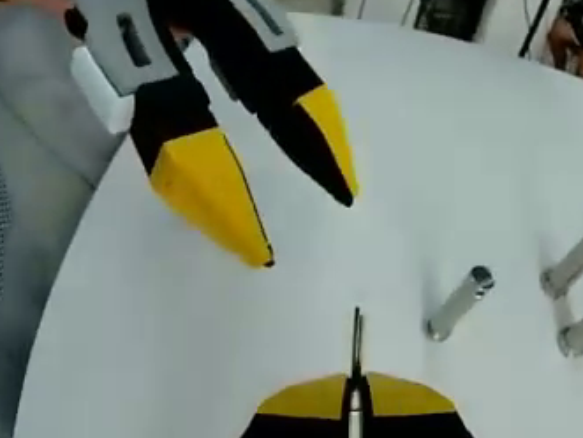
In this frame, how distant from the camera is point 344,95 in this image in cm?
34.7

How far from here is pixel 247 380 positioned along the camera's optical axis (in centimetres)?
18.2

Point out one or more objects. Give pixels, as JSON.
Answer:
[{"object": "thin cotter pin", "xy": [358, 343]}]

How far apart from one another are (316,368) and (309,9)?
8.763 ft

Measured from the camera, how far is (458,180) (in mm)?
284

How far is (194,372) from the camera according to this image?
0.182 meters

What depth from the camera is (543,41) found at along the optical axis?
1.584m

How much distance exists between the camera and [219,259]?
0.746ft

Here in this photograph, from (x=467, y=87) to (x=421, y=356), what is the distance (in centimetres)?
33.2

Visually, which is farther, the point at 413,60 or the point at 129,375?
the point at 413,60

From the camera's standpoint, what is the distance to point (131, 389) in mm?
172

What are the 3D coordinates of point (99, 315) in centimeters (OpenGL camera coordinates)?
(-11.6, -5.7, -19.7)

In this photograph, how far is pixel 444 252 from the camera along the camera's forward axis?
23.8 centimetres

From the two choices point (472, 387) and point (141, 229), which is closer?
point (472, 387)

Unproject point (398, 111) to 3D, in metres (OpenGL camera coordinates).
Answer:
(0.102, 0.104, -0.338)

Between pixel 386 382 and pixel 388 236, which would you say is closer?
pixel 386 382

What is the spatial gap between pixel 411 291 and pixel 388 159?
0.120 m

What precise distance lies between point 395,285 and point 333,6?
2755 millimetres
